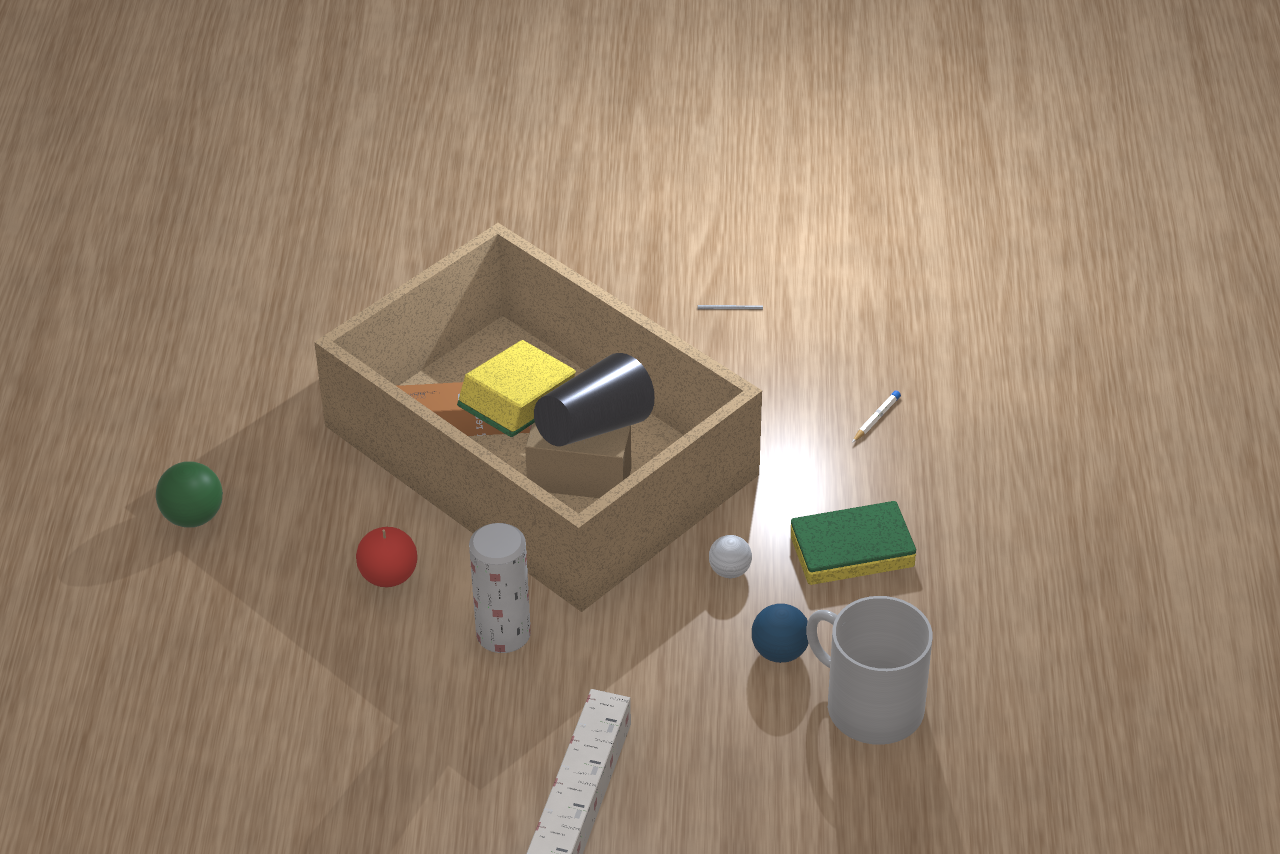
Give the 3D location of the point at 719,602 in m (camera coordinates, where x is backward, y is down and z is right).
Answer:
(-2.572, 0.172, 0.078)

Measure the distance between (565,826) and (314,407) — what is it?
647 millimetres

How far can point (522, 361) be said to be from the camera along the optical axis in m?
2.671

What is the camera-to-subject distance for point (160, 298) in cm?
290.2

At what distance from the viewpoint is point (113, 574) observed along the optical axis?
260.5cm

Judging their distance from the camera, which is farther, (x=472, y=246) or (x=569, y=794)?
(x=472, y=246)

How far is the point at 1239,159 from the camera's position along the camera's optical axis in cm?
306.2

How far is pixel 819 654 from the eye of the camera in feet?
8.141

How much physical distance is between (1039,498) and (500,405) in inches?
21.95

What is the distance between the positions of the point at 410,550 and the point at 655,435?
31.6cm

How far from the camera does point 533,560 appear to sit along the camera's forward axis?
2580 millimetres

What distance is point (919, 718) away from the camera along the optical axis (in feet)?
8.037

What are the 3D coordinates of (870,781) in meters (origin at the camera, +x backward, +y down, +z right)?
(-2.413, 0.327, 0.212)

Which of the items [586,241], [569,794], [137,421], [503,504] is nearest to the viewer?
[569,794]

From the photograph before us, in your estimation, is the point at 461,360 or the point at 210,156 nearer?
the point at 461,360

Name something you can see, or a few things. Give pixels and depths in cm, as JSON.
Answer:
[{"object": "pencil", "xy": [877, 415], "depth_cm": 274.7}]

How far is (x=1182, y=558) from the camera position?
261.0 cm

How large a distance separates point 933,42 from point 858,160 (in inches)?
10.03
